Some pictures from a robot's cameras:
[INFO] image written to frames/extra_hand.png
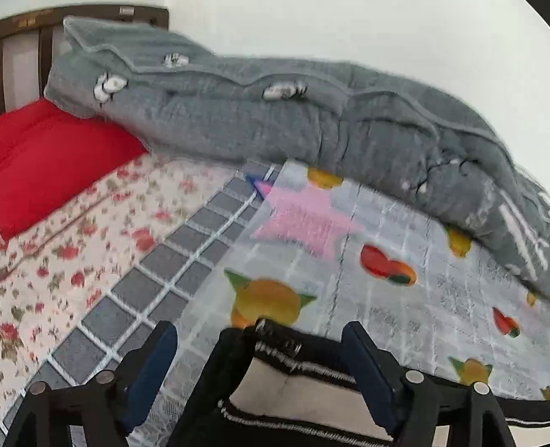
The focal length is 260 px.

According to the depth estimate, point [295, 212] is 32.2 centimetres from the camera.
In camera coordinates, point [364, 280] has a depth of 25.9 centimetres.
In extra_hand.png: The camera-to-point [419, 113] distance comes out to 34.9 centimetres.
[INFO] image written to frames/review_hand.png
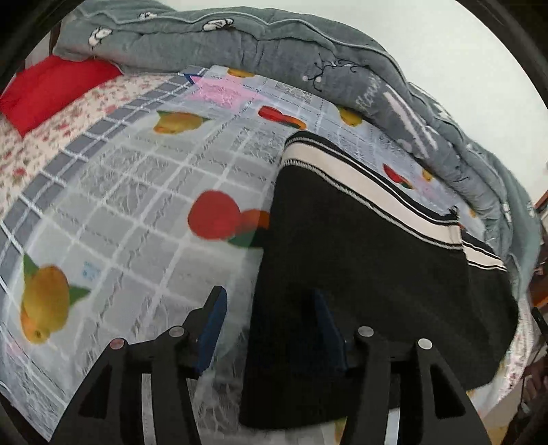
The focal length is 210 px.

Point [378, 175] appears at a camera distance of 21.3 centimetres.
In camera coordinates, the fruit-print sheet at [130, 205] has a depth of 14.1 centimetres.
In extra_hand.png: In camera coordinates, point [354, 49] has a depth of 51.6 centimetres.
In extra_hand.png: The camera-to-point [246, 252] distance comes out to 25.3 centimetres.
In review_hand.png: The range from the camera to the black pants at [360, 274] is 14.3 centimetres.
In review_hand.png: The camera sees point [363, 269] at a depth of 14.7 centimetres.
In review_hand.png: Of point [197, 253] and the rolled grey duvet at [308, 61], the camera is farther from the rolled grey duvet at [308, 61].
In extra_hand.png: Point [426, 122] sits 35.2 centimetres from the camera.
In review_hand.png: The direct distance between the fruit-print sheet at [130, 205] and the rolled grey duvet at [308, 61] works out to 43.1 centimetres.
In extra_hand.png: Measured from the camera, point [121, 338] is 15.2 centimetres away.
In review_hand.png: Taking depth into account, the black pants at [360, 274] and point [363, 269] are 0.7 centimetres apart.
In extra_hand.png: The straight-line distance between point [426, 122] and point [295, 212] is 27.8 centimetres.
